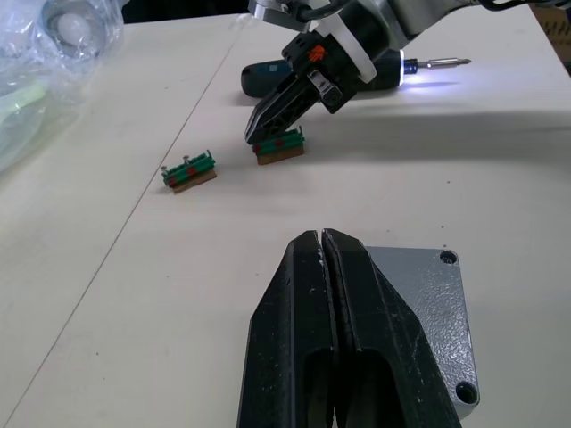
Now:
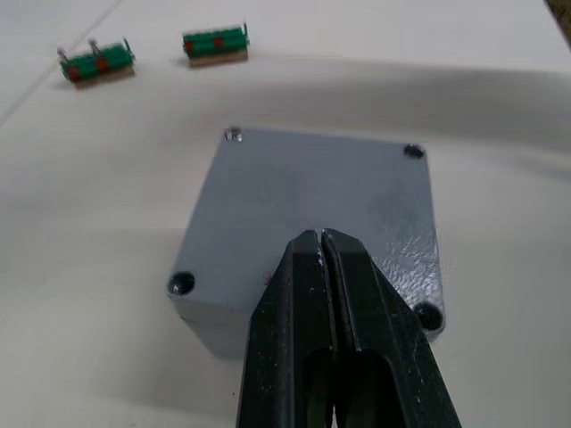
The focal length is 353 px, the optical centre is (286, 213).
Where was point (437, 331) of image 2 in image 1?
[473, 404]
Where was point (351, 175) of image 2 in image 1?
[402, 282]
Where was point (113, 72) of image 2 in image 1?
[200, 176]
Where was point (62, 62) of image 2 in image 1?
[163, 173]
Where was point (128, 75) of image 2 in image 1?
[212, 176]
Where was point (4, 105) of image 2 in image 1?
[124, 211]
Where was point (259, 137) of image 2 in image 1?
hidden
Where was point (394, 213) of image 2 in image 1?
[436, 313]
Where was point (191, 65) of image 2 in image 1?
[259, 163]
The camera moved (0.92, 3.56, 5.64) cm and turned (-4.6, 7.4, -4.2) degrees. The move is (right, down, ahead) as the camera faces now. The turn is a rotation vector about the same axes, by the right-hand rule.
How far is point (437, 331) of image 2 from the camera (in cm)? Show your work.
In image 1: (473, 404)
Lens distortion: small
Without the rotation = (473, 404) rotated by (4.6, -7.4, 4.2) degrees = (400, 370)
Parallax in y = 370 − 331 = 39 px
Pixels from centre = 370 − 213 = 157 px
Depth = (focal length × move down − pixels from centre × move ahead) ÷ parallax = (353 × 3.56 − 157 × 5.64) ÷ 39 = (1256.68 − 885.48) ÷ 39 = 371.2 ÷ 39 = 9.5 cm
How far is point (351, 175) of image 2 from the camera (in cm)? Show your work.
In image 1: (402, 282)
Lens distortion: small
Without the rotation = (402, 282) rotated by (4.6, -7.4, 4.2) degrees = (348, 258)
Parallax in y = 258 − 175 = 83 px
Pixels from centre = 258 − 213 = 45 px
Depth = (focal length × move down − pixels from centre × move ahead) ÷ parallax = (353 × 3.56 − 45 × 5.64) ÷ 83 = (1256.68 − 253.8) ÷ 83 = 1002.88 ÷ 83 = 12.1 cm
